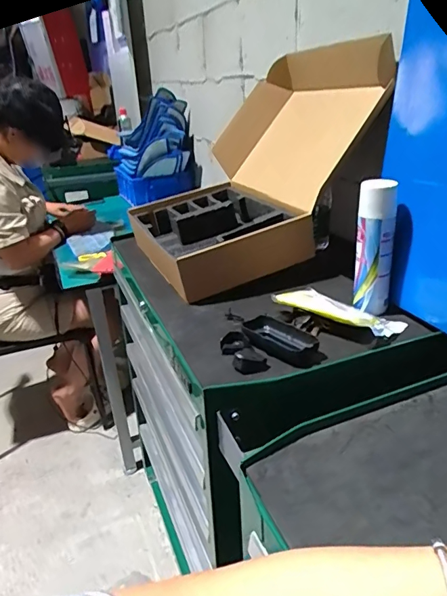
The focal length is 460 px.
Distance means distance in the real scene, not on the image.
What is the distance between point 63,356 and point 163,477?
1.060 m

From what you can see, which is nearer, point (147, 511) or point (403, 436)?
point (403, 436)

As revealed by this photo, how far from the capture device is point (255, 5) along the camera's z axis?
3.677 ft

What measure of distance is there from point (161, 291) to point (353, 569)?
61.1cm

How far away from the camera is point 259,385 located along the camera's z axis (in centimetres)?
55.1

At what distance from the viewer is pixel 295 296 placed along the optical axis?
2.248 feet

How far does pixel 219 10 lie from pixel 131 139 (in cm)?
70.8

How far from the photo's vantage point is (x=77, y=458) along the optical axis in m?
1.730

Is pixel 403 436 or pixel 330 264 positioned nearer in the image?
pixel 403 436

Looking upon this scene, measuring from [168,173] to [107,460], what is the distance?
1087mm

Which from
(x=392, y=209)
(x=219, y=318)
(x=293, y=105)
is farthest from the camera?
(x=293, y=105)

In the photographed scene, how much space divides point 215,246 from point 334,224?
0.948 feet

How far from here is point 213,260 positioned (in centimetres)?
76.3

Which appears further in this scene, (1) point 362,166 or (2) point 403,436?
(1) point 362,166

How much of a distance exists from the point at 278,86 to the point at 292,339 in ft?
2.142

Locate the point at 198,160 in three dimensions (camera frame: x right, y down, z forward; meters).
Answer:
(-0.093, -0.518, 1.731)

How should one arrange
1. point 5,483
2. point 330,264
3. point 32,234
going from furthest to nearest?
point 5,483
point 32,234
point 330,264

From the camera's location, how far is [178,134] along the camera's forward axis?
1630 millimetres

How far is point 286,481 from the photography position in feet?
1.376

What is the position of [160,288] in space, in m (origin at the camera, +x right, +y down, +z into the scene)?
(-0.116, -0.017, 0.843)

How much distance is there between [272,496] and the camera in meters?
0.404

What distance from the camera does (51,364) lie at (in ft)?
6.602

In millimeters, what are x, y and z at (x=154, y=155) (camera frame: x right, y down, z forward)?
(-242, -502, 1620)
